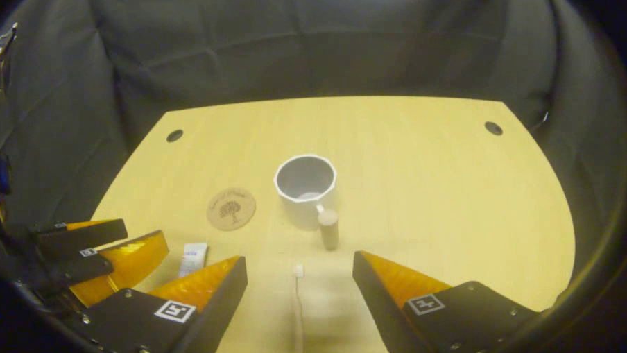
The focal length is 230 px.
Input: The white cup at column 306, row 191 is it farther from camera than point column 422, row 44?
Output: Nope
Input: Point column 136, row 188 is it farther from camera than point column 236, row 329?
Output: Yep
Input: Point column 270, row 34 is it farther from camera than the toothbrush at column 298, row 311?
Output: Yep
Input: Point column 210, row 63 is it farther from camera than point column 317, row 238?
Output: Yep
